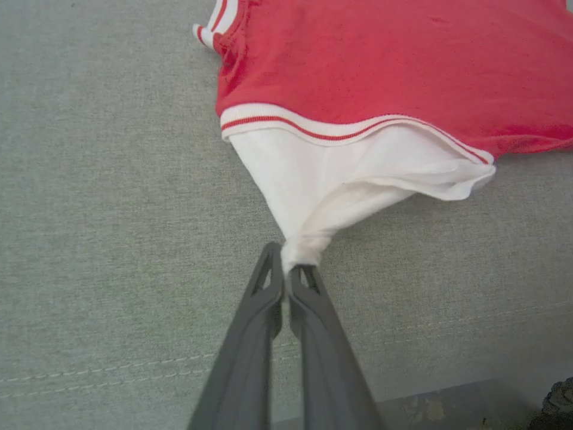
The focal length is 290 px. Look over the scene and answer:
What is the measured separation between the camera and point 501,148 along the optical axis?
19.9cm

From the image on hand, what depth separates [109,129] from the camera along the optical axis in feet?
0.617

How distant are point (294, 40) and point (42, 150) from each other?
180 millimetres

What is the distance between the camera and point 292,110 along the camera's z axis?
18.5 centimetres

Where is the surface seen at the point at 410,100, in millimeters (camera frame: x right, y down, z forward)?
(91, -84, 207)

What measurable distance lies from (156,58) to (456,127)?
220mm

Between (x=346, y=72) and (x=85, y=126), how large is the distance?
0.181 m

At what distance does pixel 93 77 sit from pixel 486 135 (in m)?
0.277

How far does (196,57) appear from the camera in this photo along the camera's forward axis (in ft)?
0.682

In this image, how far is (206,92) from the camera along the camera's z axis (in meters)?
0.201

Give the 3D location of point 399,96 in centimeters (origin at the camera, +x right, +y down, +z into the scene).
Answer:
(8.3, -8.7, 20.8)

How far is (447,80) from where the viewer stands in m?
0.218

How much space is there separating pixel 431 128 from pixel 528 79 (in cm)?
12.3

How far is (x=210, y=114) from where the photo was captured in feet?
0.641

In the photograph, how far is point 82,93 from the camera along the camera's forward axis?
0.192 m

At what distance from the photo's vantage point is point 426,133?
183 mm

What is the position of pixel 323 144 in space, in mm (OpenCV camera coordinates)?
(23, -44, 179)

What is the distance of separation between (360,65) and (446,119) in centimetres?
7.4
